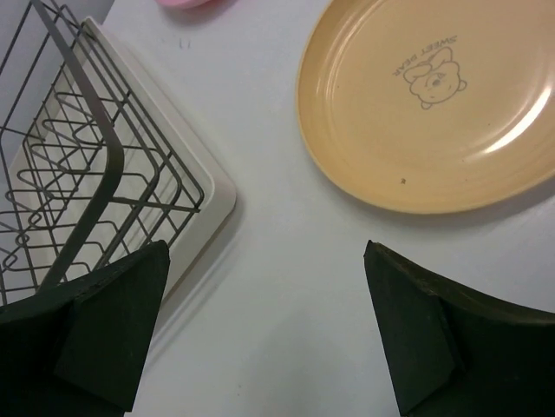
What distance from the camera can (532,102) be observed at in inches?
7.56

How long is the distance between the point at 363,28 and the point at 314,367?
0.255 meters

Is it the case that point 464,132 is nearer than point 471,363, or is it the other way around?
point 471,363

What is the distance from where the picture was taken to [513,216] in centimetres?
19.0

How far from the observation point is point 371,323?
0.225 metres

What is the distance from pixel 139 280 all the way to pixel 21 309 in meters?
0.043

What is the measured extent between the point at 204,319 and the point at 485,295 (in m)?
0.261

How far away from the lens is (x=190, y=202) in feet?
1.031

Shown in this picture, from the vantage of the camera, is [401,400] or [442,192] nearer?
[401,400]

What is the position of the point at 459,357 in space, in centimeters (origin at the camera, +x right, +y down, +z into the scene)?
(3.8, 3.2, 7.2)

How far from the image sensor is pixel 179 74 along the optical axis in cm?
37.4

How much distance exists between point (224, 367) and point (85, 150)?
0.358m

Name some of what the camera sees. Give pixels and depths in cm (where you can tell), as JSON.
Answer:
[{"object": "yellow plate", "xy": [425, 114], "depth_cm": 22.4}, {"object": "table", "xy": [286, 260], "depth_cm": 26.7}, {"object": "dish rack", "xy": [88, 130]}]

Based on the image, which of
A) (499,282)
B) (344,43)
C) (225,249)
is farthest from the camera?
(225,249)

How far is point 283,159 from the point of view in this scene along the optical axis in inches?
11.10

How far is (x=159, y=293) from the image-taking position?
5.52 inches

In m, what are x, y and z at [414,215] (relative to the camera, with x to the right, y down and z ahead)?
(0.087, 0.004, 0.220)

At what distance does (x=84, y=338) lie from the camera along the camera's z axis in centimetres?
8.7
